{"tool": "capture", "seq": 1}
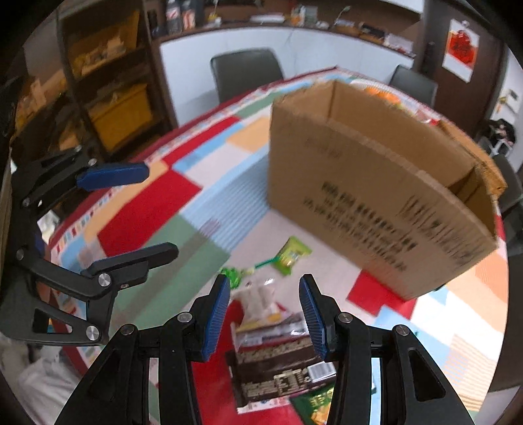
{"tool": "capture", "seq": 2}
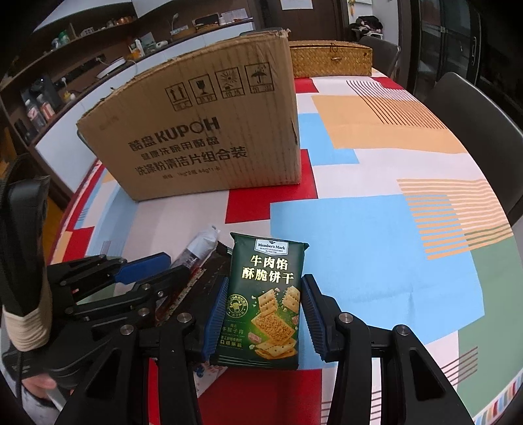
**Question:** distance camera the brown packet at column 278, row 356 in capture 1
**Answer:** ~16.2 centimeters

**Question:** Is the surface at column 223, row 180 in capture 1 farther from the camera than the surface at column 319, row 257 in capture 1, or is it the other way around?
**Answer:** the surface at column 223, row 180 in capture 1

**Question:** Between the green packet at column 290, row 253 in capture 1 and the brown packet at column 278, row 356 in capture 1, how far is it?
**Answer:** ~11.3 centimeters

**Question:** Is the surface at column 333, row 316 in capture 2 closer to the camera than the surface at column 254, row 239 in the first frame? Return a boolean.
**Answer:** true

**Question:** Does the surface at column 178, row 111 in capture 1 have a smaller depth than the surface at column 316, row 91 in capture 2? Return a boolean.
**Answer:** false

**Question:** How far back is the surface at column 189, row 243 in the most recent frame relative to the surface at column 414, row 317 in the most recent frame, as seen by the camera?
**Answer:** ~7.9 centimeters

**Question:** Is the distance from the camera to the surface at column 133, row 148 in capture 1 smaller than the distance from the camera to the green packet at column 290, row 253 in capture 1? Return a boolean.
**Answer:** false

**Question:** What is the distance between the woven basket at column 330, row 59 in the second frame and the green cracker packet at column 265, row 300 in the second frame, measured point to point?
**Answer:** ~55.5 centimeters

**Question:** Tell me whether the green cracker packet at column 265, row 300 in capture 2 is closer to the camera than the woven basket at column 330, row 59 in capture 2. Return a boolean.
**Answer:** true

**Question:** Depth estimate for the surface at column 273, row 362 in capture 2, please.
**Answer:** ~9.5 centimeters

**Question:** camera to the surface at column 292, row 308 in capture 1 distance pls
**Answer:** ~20.3 centimeters

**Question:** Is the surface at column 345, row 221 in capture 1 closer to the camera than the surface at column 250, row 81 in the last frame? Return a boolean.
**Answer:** false

